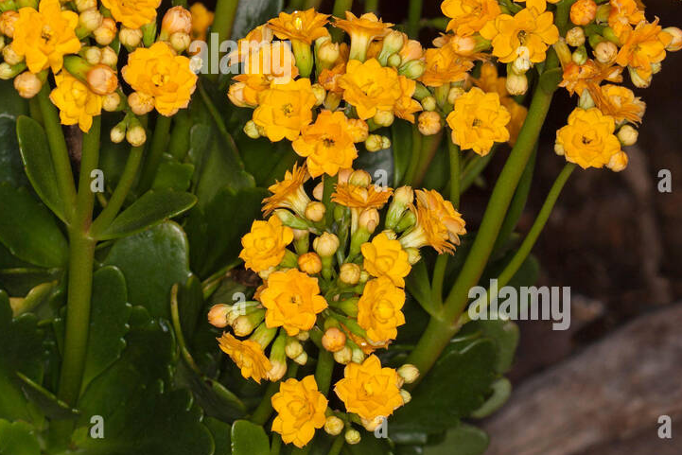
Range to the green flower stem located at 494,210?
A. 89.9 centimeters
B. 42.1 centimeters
B. 42.1 centimeters

